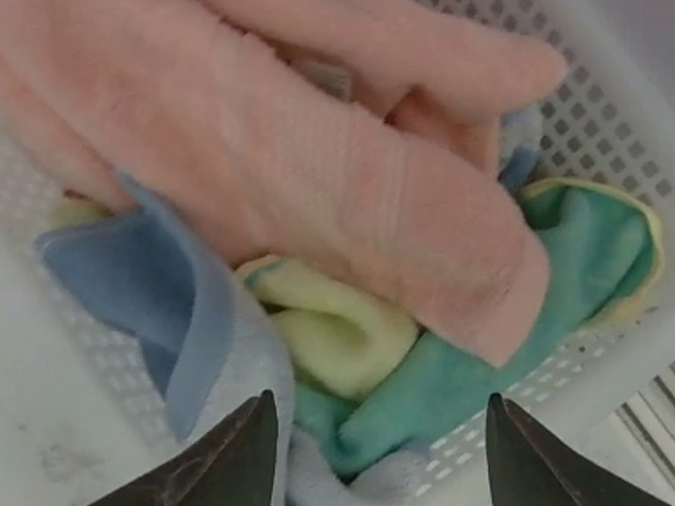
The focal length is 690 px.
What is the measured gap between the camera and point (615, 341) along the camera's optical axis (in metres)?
0.278

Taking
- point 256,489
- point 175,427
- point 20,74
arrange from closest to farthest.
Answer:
1. point 256,489
2. point 175,427
3. point 20,74

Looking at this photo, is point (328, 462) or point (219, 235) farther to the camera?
point (219, 235)

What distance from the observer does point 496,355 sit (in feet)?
0.886

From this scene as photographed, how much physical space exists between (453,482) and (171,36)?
19.1cm

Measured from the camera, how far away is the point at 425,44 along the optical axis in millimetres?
254

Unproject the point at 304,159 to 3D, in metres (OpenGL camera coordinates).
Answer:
(-0.012, 0.034, -0.263)

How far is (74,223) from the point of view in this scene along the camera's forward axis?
29.3 centimetres

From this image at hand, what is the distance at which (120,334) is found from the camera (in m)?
0.263

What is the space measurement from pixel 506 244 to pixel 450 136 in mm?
67

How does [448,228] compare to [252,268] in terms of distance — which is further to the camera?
[252,268]

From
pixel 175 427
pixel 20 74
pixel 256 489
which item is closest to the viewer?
pixel 256 489

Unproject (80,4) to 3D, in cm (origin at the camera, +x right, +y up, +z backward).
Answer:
(-8.9, 8.6, -25.4)

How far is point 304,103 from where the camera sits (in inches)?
10.13

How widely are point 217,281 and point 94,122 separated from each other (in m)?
0.077

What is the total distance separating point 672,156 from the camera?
0.287m

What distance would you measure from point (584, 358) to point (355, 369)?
0.314 ft

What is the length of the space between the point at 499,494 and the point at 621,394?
158 mm

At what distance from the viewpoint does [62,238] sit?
27.2 centimetres

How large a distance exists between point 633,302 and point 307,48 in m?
0.169

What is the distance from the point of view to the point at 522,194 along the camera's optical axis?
13.57 inches

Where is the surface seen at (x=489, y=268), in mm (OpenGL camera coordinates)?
(58, -6, -258)

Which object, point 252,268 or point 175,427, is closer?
point 175,427
